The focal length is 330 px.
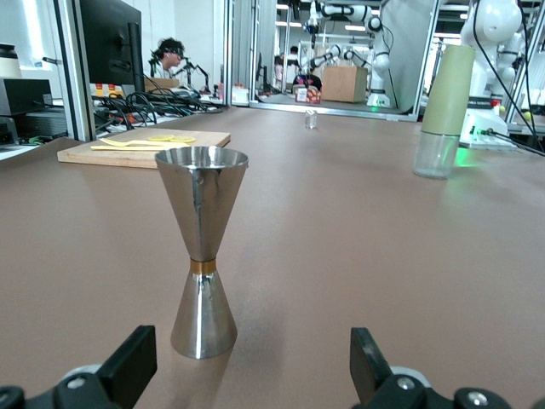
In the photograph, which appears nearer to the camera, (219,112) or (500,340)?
(500,340)

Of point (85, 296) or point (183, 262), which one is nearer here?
point (85, 296)

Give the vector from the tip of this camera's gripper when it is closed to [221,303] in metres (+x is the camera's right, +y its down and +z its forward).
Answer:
(-0.022, -0.004, 0.035)

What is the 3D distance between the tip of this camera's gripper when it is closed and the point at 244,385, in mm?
35

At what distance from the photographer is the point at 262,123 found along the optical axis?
1243 millimetres

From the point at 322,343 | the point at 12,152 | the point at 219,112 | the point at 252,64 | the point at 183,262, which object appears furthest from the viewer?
the point at 252,64

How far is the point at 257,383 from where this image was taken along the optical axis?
0.581ft

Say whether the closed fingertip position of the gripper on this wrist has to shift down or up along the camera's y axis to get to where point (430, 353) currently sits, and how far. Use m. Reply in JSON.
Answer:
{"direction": "down", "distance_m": 0.029}

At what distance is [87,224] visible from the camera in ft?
1.13

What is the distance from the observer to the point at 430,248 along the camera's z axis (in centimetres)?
34.6

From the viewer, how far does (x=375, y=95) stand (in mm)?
2855

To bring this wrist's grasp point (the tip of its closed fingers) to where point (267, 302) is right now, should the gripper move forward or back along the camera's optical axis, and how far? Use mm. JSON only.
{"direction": "forward", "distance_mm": 79}

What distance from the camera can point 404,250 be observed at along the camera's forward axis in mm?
338

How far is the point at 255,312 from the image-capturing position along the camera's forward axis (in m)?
0.23

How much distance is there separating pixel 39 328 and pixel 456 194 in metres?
0.56

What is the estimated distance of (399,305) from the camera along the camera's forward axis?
0.25 metres

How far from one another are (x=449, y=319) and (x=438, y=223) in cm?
20.3

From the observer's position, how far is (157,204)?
410mm

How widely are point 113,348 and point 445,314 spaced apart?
227mm

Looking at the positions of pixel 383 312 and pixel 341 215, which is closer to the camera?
pixel 383 312

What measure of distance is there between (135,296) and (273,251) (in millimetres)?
129

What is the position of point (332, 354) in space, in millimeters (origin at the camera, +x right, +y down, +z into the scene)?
(35, 89, 200)

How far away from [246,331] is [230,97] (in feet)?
5.74

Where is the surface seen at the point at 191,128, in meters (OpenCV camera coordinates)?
(-0.258, -0.244, 1.006)

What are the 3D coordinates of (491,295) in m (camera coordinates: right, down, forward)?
(0.179, 0.072, 0.271)

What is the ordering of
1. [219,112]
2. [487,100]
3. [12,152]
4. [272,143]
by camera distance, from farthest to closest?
[219,112], [487,100], [272,143], [12,152]

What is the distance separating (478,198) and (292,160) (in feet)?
1.12
